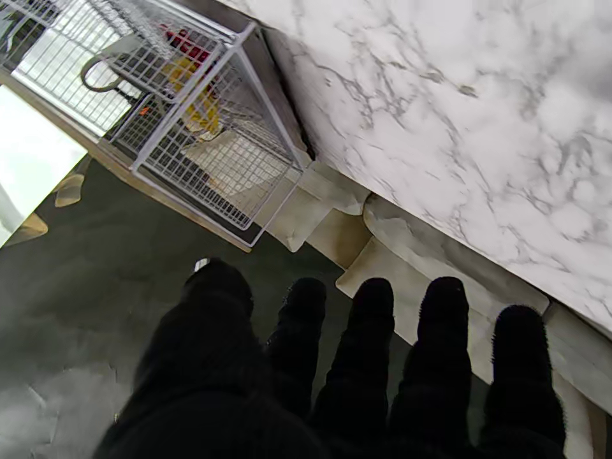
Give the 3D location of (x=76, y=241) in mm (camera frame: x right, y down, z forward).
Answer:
(-606, 33, 975)

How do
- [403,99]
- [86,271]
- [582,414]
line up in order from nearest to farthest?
[403,99], [582,414], [86,271]

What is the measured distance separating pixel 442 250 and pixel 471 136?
54.5 cm

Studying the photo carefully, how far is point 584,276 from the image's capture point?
0.32 m

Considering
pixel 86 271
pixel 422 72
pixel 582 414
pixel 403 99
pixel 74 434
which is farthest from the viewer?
pixel 86 271

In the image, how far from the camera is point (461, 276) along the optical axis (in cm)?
72.8

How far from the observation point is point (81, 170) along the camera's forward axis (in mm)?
1019

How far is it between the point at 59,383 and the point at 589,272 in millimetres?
1045

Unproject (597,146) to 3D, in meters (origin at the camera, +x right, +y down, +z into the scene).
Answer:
(0.169, -0.048, 0.189)

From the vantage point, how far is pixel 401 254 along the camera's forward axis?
2.540 ft

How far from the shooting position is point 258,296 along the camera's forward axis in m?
0.80

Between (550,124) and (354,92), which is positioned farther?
(354,92)

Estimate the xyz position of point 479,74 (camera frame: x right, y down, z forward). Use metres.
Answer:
(0.105, -0.094, 0.206)

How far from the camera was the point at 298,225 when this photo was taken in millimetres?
852

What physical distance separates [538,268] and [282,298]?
20.85 inches

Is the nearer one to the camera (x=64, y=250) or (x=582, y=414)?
(x=582, y=414)

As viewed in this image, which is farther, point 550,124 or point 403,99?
point 403,99

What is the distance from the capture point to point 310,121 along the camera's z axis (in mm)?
449

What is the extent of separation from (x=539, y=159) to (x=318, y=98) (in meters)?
0.23

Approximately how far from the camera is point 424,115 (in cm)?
27.8

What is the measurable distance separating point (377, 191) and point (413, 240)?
31.6cm

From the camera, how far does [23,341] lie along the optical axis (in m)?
0.91

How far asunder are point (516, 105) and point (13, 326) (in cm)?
117.7
